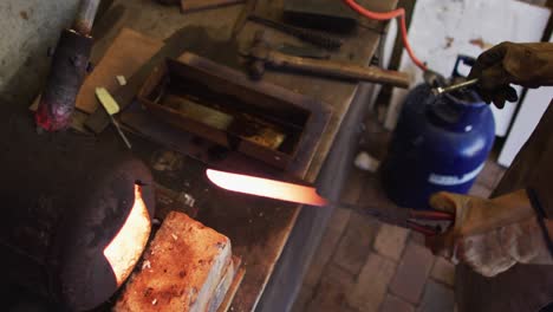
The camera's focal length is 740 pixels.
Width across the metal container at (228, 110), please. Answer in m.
0.14 m.
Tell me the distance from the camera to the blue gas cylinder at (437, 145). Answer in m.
1.77 m.
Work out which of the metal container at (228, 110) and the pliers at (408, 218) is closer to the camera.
The pliers.
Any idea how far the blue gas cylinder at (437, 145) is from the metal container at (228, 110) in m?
0.57 m.
